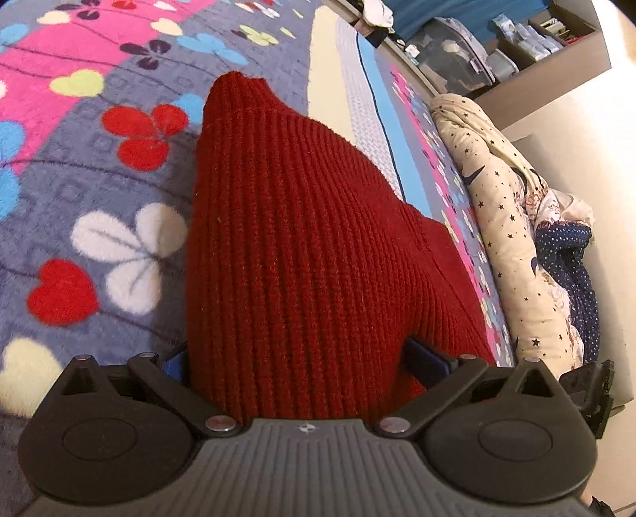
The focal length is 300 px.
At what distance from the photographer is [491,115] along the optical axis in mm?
1805

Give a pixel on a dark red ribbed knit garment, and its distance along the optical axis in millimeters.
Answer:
[301,239], 111 millimeters

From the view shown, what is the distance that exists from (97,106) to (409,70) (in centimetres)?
206.3

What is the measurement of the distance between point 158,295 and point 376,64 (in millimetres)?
1092

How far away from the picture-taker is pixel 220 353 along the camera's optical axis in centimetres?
9.0

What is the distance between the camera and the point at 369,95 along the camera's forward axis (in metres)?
0.58

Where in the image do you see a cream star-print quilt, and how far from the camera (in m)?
[497, 223], 0.809 m

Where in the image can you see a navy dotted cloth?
[572, 271]

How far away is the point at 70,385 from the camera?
0.06 metres

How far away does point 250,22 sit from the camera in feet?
1.18

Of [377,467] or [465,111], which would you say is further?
[465,111]

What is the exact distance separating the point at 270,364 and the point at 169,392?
0.03 m

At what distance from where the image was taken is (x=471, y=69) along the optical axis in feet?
5.10

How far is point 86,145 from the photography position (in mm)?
133

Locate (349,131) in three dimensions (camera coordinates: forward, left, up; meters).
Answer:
(0.397, -0.057, 0.195)

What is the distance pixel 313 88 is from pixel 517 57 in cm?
253.6

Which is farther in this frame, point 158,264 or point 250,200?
point 158,264

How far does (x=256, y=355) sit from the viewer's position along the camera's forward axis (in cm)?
8.9

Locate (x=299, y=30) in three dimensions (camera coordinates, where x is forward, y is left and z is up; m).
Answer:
(0.493, 0.023, 0.509)

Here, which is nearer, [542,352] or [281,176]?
[281,176]
